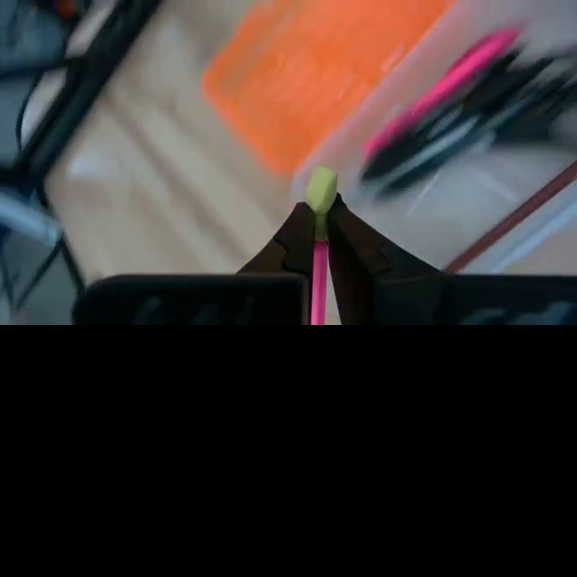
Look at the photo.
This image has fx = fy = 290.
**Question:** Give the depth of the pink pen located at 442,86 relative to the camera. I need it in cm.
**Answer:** approximately 21 cm

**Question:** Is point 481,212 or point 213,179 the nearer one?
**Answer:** point 481,212

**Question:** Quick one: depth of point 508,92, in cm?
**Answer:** approximately 19 cm

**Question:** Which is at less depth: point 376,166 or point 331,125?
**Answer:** point 376,166

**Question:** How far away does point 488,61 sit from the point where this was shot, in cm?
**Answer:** approximately 20 cm

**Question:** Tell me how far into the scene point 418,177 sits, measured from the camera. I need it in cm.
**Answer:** approximately 21 cm

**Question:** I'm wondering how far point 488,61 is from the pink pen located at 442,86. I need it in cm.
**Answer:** approximately 3 cm

